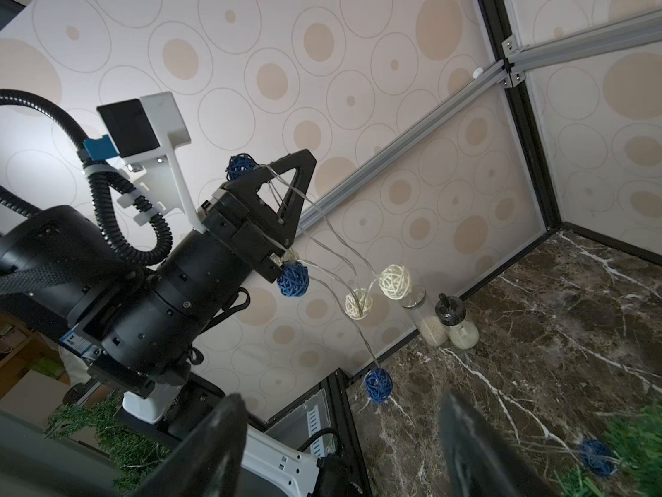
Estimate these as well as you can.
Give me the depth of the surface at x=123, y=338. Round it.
Estimated at 20 cm.
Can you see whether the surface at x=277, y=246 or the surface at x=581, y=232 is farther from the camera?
I'd go with the surface at x=581, y=232.
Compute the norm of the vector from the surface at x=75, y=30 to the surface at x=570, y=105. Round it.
I get 90 cm.
